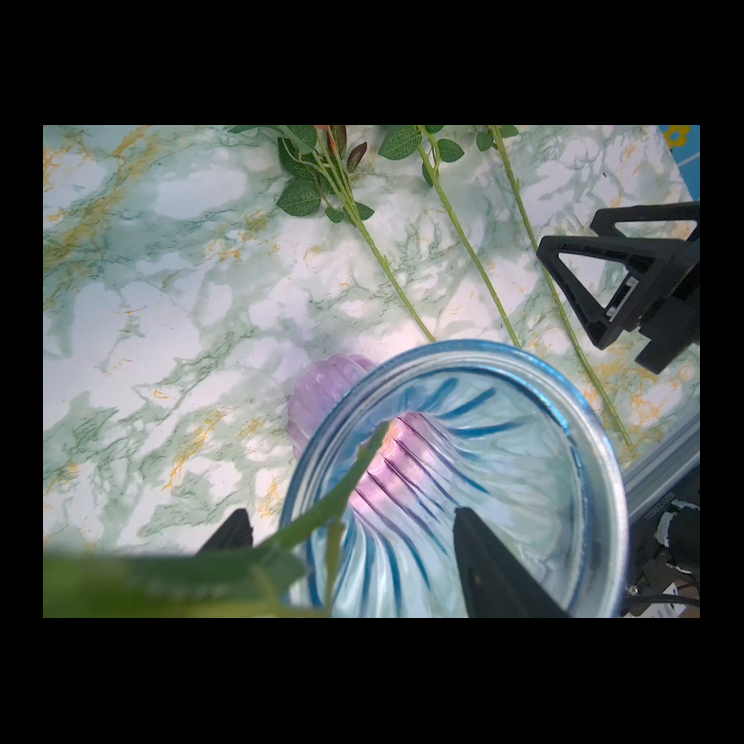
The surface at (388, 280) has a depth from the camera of 12.3 in.
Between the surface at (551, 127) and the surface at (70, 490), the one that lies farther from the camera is the surface at (551, 127).
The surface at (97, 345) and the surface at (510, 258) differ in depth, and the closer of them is the surface at (97, 345).
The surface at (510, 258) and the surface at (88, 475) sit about 17.9 in from each other.
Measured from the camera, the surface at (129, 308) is 9.7 in away.
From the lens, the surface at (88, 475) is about 9.4 in away.
